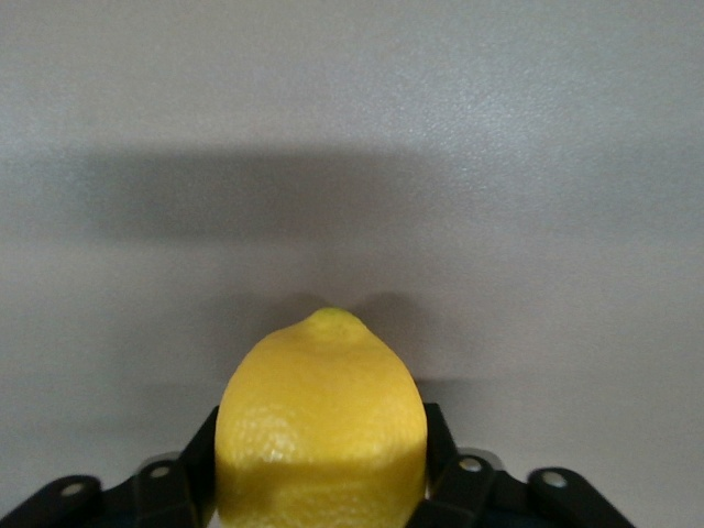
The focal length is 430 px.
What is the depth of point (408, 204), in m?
0.146
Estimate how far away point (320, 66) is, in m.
0.136
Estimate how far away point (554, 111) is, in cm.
13.8
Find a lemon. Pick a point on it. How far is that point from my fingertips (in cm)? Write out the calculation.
Where the fingertips would meet: at (326, 420), depth ≈ 16.4 cm
Lemon: at (321, 429), depth ≈ 11.3 cm
Forward = object depth - fingertip depth = 11.3 - 16.4 = -5.1 cm
Right of the fingertips ≈ 0.2 cm
Down from the fingertips ≈ -1.6 cm
Distance = sqrt(forward^2 + right^2 + down^2) = sqrt((-5.1)^2 + 0.2^2 + (-1.6)^2) = 5.3 cm
